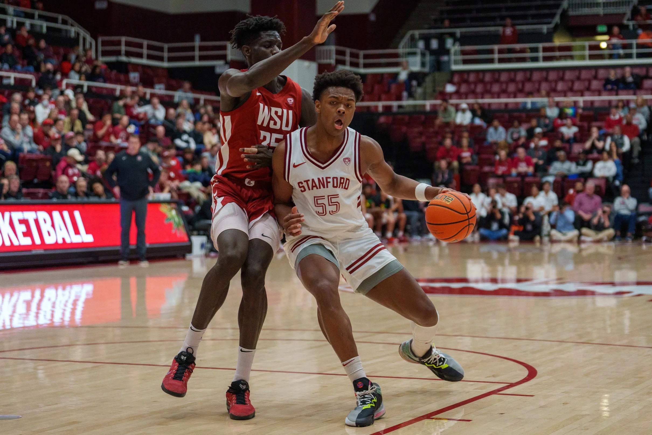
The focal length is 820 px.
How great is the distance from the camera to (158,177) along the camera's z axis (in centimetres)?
1273

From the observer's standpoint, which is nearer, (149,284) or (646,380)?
(646,380)

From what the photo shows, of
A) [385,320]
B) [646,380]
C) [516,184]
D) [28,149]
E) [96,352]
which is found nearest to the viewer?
[646,380]

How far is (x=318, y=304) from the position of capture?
166 inches

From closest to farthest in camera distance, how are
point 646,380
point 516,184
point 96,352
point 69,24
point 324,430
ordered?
point 324,430 < point 646,380 < point 96,352 < point 516,184 < point 69,24

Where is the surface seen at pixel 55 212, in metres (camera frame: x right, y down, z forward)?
(-4.00, -0.08, 12.12)

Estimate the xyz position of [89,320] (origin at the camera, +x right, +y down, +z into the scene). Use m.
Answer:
(-2.11, 0.92, 7.32)

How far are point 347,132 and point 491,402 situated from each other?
1.63 m

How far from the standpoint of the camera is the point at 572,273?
438 inches

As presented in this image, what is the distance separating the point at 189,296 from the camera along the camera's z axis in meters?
8.92

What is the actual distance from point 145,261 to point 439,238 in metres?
8.80

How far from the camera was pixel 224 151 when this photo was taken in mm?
4684

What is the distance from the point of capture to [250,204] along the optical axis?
455 centimetres

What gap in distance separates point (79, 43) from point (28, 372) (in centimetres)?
1885

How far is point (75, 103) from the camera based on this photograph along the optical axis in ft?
53.0

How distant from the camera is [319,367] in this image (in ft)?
17.1

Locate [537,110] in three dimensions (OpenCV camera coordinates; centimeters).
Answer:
(565, -285, 2188)

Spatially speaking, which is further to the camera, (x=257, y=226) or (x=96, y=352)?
(x=96, y=352)

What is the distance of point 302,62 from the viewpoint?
76.9 ft

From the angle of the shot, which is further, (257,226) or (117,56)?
(117,56)

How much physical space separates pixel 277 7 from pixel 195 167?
780 centimetres

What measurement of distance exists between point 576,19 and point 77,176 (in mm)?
20088

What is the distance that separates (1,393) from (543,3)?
1068 inches
